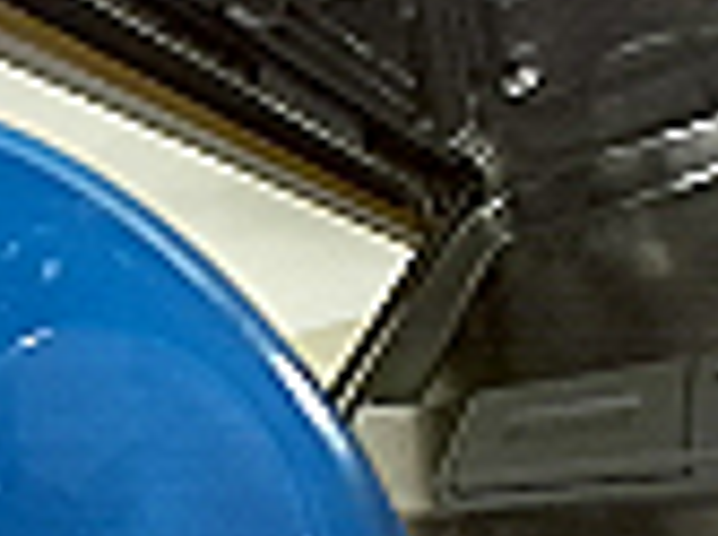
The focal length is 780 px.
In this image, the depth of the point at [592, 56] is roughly 29.3in.
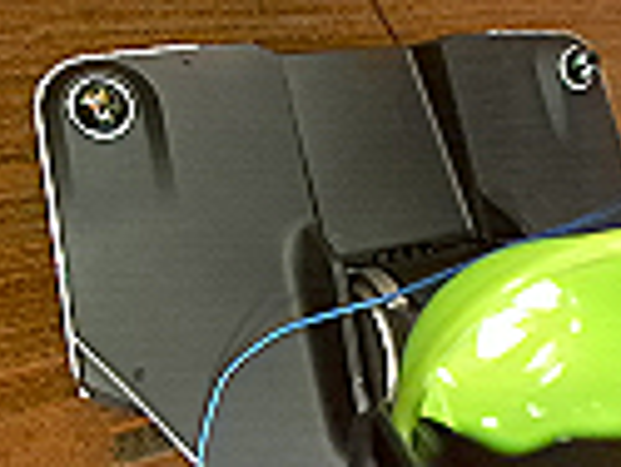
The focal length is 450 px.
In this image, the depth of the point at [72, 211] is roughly 15.2in.
